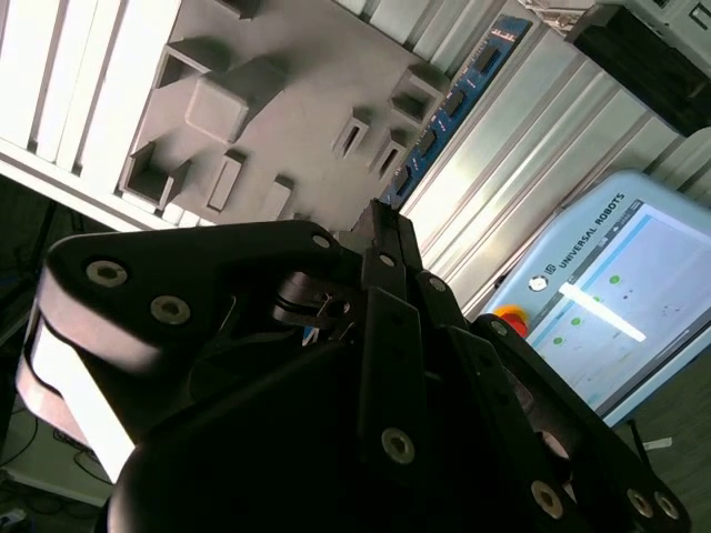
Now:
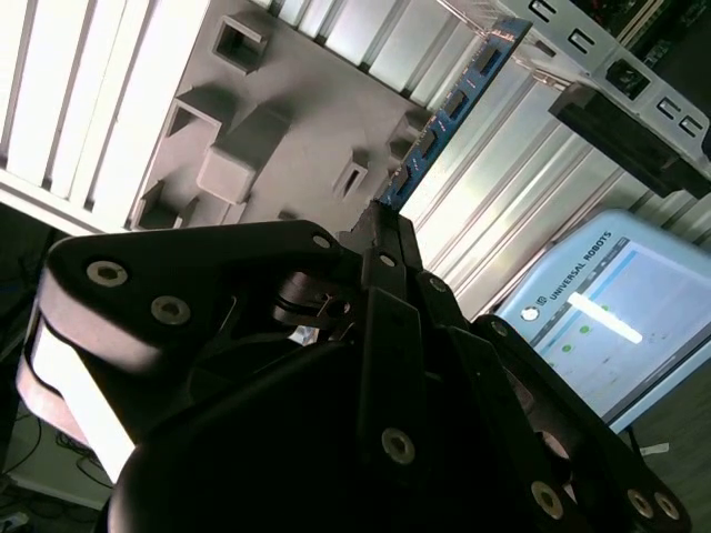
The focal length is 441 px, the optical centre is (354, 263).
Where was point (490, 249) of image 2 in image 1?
[496, 216]
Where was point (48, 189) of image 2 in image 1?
[34, 152]
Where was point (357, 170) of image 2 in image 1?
[357, 126]
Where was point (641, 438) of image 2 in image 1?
[644, 432]
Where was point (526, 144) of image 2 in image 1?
[534, 102]
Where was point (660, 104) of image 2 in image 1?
[693, 12]
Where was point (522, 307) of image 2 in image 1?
[530, 276]
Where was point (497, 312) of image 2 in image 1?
[502, 284]
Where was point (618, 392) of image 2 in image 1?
[628, 369]
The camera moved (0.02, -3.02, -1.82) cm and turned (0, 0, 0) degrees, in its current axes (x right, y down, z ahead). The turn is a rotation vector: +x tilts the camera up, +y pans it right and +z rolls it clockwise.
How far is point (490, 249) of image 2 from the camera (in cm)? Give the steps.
Same point in image 1: (496, 216)
Lens distortion: small
Corrected for the turn = (496, 216) rotated by (0, 0, 0) degrees = (496, 216)
Parallax in y = 216 - 249 = -33 px
Pixels from centre = 216 - 263 = -47 px
Depth = (focal length * move down - pixels from centre * move ahead) / parallax = (441 * (-3.02) - (-47) * (-1.82)) / (-33) = (-1331.82 - 85.54) / (-33) = -1417.36 / (-33) = 43.0 cm
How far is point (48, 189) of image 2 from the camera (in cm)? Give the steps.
Same point in image 1: (34, 152)
Lens distortion: small
Corrected for the turn = (34, 152) rotated by (0, 0, 0) degrees = (34, 152)
Parallax in y = 152 - 189 = -37 px
Pixels from centre = 152 - 263 = -111 px
Depth = (focal length * move down - pixels from centre * move ahead) / parallax = (441 * (-3.02) - (-111) * (-1.82)) / (-37) = (-1331.82 - 202.02) / (-37) = -1533.84 / (-37) = 41.5 cm
